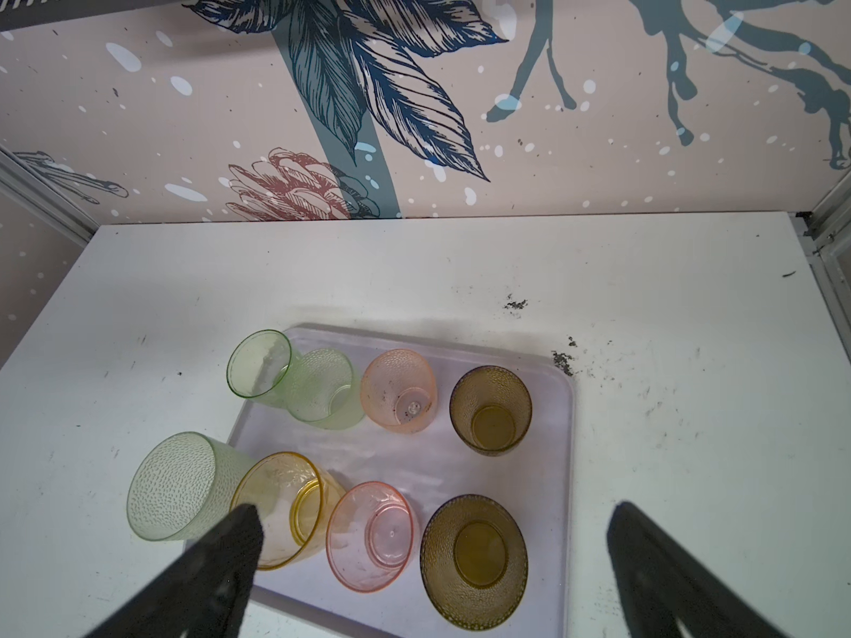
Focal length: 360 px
**Would the gripper still be short of the frosted tumbler located at (189, 474) after advancing 0.4 m in the direction it points?**
No.

**tool tip to the tray located at (424, 463), distance please
(in metres)**
Roughly 0.309 m.

**Left or right: where is the frosted tumbler located at (189, 474) relative to the jaws?**
Left.

